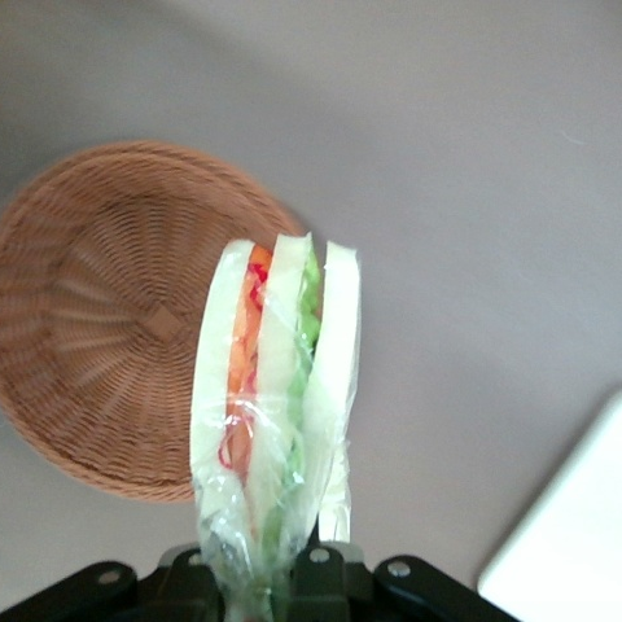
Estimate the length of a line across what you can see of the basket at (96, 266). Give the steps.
Physical span ≈ 27.6 cm
Edges: (51, 461), (181, 148)
Span in pixels = sqrt((181 - 51)^2 + (461 - 148)^2) = 339 px
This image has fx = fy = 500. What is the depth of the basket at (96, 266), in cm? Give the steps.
Depth = focal length * physical span / span in pixels = 500 * 27.6 / 339 = 40.7 cm
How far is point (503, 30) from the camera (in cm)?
40.6
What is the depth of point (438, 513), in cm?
47.0
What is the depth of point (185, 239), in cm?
42.6
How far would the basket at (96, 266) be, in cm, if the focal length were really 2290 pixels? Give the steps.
Depth = focal length * physical span / span in pixels = 2290 * 27.6 / 339 = 186.4 cm
